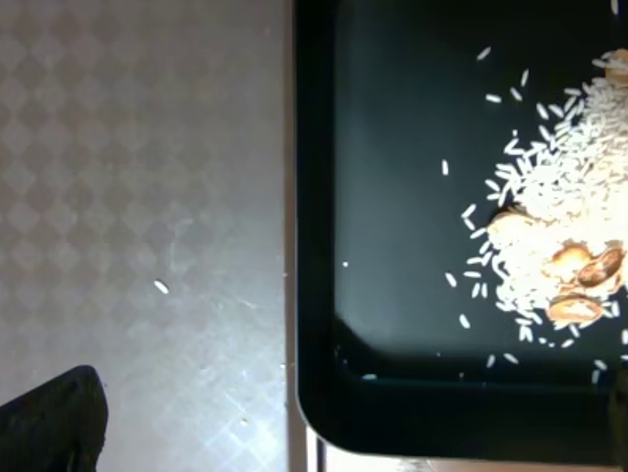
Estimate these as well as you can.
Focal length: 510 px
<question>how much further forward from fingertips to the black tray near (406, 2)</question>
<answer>147 millimeters</answer>
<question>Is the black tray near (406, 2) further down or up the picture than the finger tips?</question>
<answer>up</answer>
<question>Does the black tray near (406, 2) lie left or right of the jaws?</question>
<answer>right</answer>
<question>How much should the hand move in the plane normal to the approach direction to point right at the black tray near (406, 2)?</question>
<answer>22 millimeters right, then 66 millimeters up</answer>
